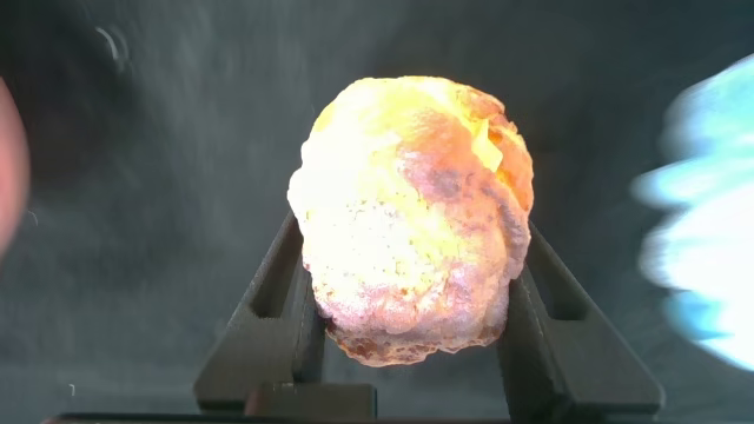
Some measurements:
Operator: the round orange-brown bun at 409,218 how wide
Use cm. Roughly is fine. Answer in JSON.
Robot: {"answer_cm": 5}
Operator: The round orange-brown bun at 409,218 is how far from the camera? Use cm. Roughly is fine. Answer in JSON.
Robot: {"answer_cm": 8}
